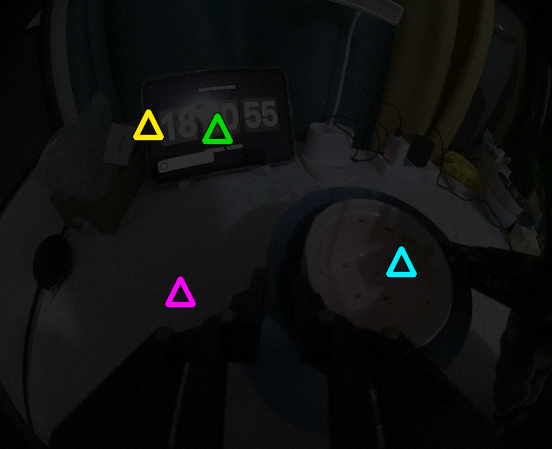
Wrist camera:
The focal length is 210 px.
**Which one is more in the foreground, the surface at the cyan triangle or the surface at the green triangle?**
Comparing the surface at the cyan triangle and the surface at the green triangle, the smaller distance from the camera belongs to the surface at the cyan triangle.

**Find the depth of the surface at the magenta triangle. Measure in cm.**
The distance between the lens and the surface at the magenta triangle is 20.3 centimeters.

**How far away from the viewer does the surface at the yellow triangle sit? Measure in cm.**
Seen from the camera, the surface at the yellow triangle lies at a depth of 25.8 centimeters.

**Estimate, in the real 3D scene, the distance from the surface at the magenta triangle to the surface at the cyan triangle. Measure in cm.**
From the surface at the magenta triangle to the surface at the cyan triangle it is 22.1 centimeters.

